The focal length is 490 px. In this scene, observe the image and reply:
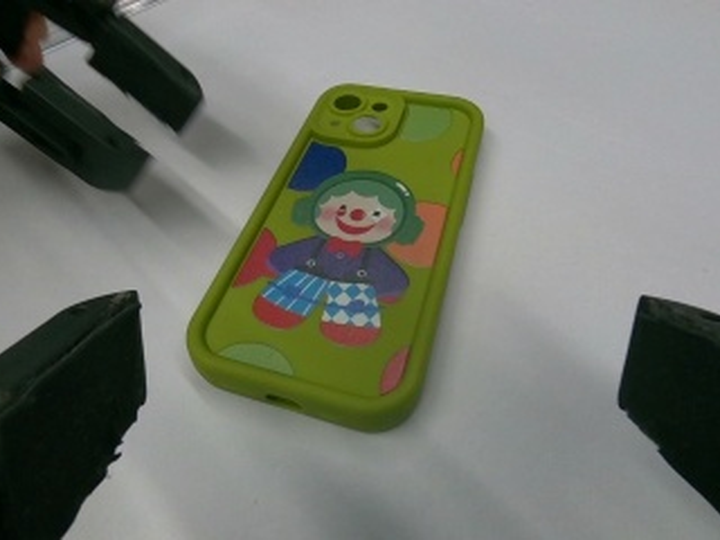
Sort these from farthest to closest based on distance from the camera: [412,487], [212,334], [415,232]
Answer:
[415,232], [212,334], [412,487]

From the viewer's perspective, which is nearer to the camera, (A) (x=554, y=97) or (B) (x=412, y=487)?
(B) (x=412, y=487)

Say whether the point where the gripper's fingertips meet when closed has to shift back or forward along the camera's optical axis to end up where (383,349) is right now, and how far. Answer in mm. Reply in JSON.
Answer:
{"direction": "forward", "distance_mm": 35}

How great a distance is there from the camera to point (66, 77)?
0.901 feet

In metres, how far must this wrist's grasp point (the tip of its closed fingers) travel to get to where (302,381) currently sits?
0.043

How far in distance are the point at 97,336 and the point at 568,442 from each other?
125mm

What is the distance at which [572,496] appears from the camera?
131 mm

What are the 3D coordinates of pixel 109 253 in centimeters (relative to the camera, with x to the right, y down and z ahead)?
(-10.1, -0.7, 19.1)

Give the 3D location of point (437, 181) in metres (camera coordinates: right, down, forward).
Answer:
(0.030, -0.034, 0.190)

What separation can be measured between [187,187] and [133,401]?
0.480 feet

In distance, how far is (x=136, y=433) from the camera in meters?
0.146

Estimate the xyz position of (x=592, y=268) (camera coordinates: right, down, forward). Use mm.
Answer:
(81, 0, 175)

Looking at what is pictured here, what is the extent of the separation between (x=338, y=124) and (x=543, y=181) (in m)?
0.088

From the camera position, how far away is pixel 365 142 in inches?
8.02

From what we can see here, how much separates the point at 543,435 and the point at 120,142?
155 millimetres

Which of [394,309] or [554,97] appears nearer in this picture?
[394,309]

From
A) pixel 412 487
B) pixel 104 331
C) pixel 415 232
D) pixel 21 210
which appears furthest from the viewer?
pixel 21 210

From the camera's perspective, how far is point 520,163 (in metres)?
0.209

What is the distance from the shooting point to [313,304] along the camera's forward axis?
6.25 inches

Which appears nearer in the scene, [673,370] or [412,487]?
[673,370]

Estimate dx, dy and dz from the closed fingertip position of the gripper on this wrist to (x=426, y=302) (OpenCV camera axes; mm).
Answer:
(18, 4, 44)

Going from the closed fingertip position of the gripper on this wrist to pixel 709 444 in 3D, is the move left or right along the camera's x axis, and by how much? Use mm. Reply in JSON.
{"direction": "right", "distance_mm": 50}

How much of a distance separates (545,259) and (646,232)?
0.040m

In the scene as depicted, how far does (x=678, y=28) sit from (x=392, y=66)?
15.2 centimetres

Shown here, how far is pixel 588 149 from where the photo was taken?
21.2 centimetres

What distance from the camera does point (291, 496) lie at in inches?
5.27

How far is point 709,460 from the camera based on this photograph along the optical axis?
7.7 cm
